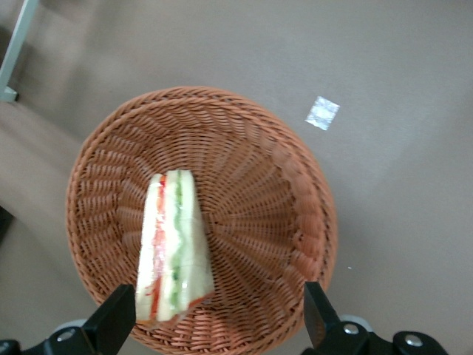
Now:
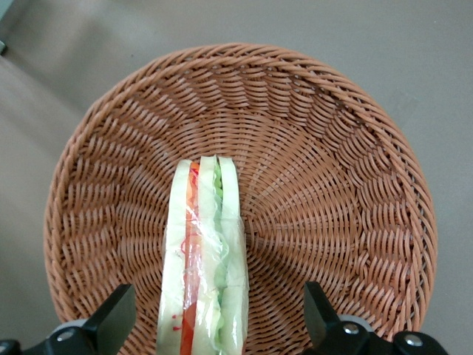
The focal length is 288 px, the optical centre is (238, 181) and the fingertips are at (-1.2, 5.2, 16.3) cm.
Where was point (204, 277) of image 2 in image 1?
[165, 261]
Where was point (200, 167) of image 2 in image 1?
[166, 180]
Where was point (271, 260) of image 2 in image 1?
[230, 241]
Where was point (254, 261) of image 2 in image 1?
[218, 242]
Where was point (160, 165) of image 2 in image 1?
[142, 177]
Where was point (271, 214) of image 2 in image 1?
[225, 207]
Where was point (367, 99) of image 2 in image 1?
[277, 122]
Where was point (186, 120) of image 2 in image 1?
[157, 141]
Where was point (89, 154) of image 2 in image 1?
[88, 177]
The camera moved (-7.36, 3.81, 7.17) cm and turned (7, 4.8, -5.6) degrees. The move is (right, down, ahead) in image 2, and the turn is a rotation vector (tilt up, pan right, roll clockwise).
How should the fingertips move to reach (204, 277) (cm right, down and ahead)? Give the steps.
In image 1: (165, 261)
Lens distortion: small
Without the rotation = (165, 261) rotated by (-7, -4.8, 5.6) degrees = (125, 294)
Disparity in x = 125 - 204 = -79 px
Pixels from centre = 125 - 238 = -113 px
Depth = (focal length × move right - pixels from centre × move ahead) / disparity = (288 × (-7.36) - (-113) × 7.17) / (-79) = (-2119.68 - (-810.21)) / (-79) = -1309.47 / (-79) = 16.6 cm
Right of the camera = (x - centre x) × depth / focal length = (204 - 238) × 16.6 / 288 = -2.0 cm
Down from the camera = (y - centre y) × depth / focal length = (277 - 181) × 16.6 / 288 = 5.5 cm
From the fingertips = (right, down, depth) - fingertips = (-2.0, 5.5, 16.6) - (-1.2, 5.2, 16.3) = (-0.8, 0.3, 0.3) cm
Would closing now pinch that exact spot? yes
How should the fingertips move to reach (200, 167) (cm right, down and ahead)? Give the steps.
In image 1: (166, 180)
Lens distortion: small
Without the rotation = (166, 180) rotated by (-7, -4.8, 5.6) degrees = (138, 207)
Disparity in x = 138 - 200 = -62 px
Pixels from centre = 138 - 238 = -100 px
Depth = (focal length × move right - pixels from centre × move ahead) / disparity = (288 × (-7.36) - (-100) × 7.17) / (-62) = (-2119.68 - (-717)) / (-62) = -1402.68 / (-62) = 22.6 cm
Right of the camera = (x - centre x) × depth / focal length = (200 - 238) × 22.6 / 288 = -3.0 cm
Down from the camera = (y - centre y) × depth / focal length = (167 - 181) × 22.6 / 288 = -1.1 cm
From the fingertips = (right, down, depth) - fingertips = (-3.0, -1.1, 22.6) - (-1.2, 5.2, 16.3) = (-1.8, -6.3, 6.3) cm
Would closing now pinch that exact spot? no
